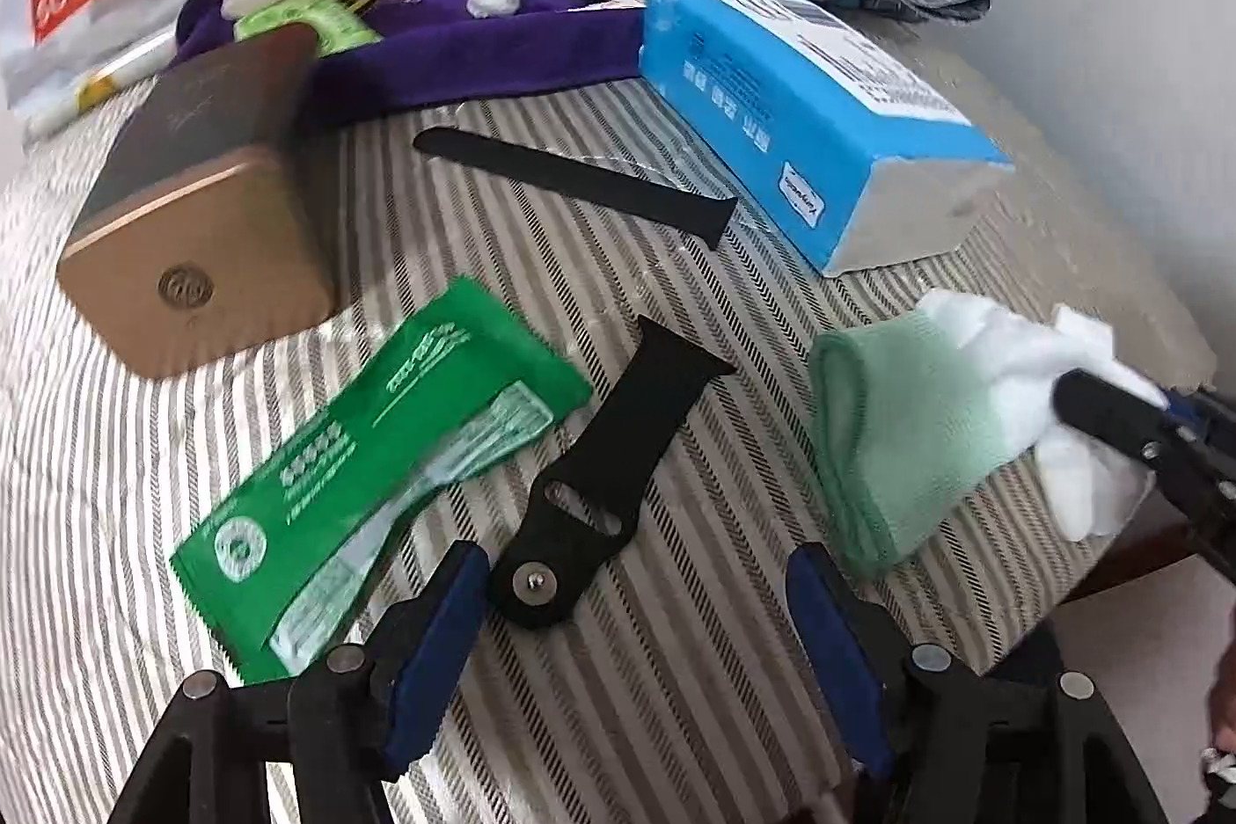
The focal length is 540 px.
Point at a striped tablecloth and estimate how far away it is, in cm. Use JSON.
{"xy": [648, 681], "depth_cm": 11.7}
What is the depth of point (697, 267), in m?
0.176
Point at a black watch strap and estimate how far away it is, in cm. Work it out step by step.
Location: (596, 478)
Endpoints: (558, 455), (640, 505)
Apparent span = √((640 − 558)² + (505 − 455)²) = 96 px
Actual span ≈ 2.5 cm
Distance from the camera = focal length × actual span ÷ apparent span = 540 × 2.5 ÷ 96 = 14.1 cm
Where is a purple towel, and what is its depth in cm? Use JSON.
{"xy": [490, 39], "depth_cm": 18.9}
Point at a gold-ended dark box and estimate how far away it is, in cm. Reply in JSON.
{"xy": [200, 206], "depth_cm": 9.3}
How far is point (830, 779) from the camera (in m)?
0.109
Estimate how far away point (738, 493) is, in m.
0.142
